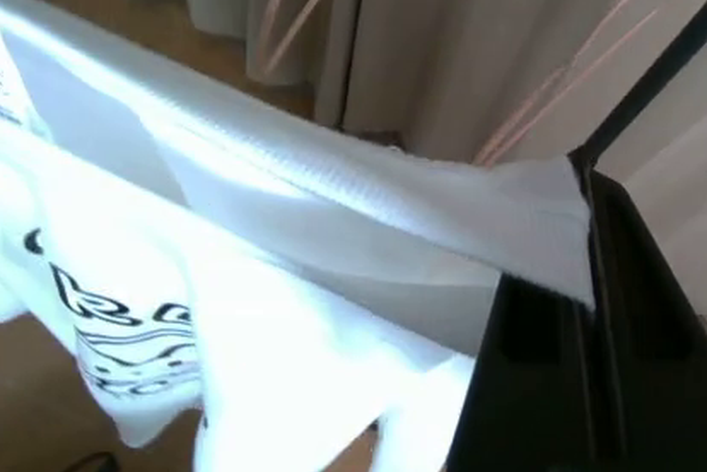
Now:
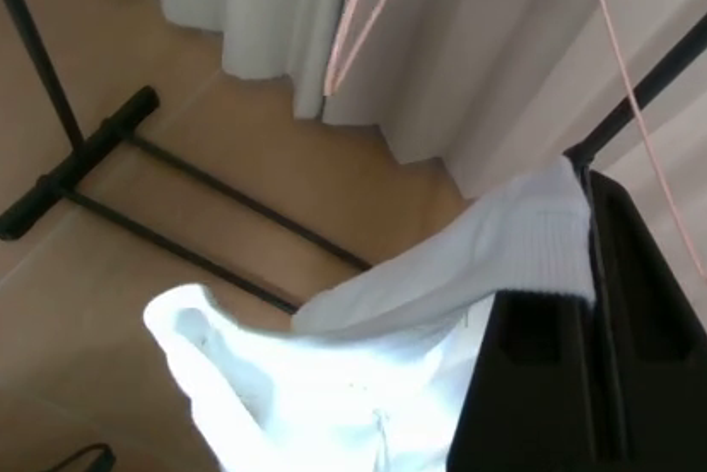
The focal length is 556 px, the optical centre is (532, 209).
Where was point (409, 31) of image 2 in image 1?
[424, 37]
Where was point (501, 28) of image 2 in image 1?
[515, 32]
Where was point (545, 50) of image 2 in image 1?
[560, 54]
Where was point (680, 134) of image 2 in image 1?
[701, 140]
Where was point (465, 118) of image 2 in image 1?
[482, 126]
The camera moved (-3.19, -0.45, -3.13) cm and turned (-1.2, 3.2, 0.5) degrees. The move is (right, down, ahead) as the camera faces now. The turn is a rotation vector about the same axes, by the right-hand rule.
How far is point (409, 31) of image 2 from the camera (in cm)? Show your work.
In image 1: (424, 37)
Lens distortion: small
With the camera's turn undone = (424, 37) rotated by (1.2, -3.2, -0.5) degrees = (389, 23)
Disparity in x = 389 - 409 = -20 px
Pixels from centre = 389 - 532 = -143 px
Depth = (focal length × move right - pixels from centre × move ahead) / disparity = (556 × (-3.19) - (-143) × (-3.13)) / (-20) = (-1773.64 - 447.59) / (-20) = -2221.23 / (-20) = 111.1 cm
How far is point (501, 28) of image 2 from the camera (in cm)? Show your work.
In image 1: (515, 32)
Lens distortion: small
With the camera's turn undone = (515, 32) rotated by (1.2, -3.2, -0.5) degrees = (482, 19)
Disparity in x = 482 - 501 = -19 px
Pixels from centre = 482 - 532 = -50 px
Depth = (focal length × move right - pixels from centre × move ahead) / disparity = (556 × (-3.19) - (-50) × (-3.13)) / (-19) = (-1773.64 - 156.5) / (-19) = -1930.14 / (-19) = 101.6 cm
